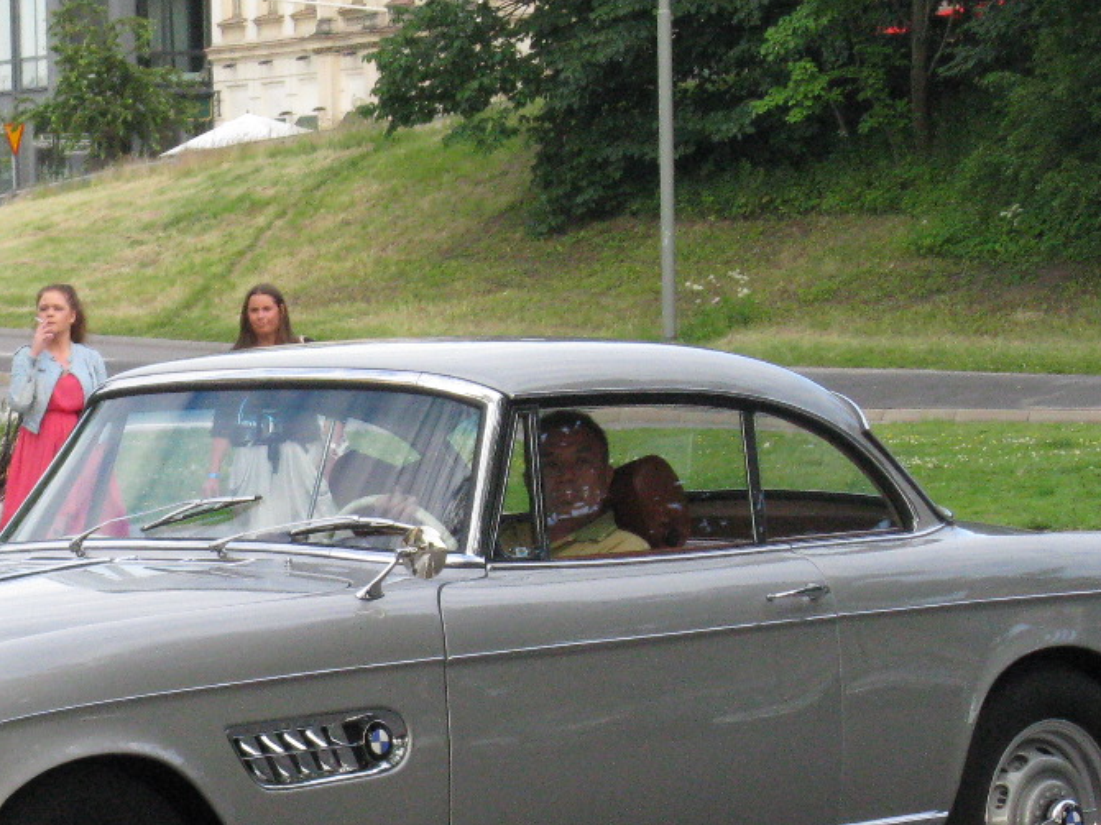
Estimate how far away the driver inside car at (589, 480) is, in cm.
796.5
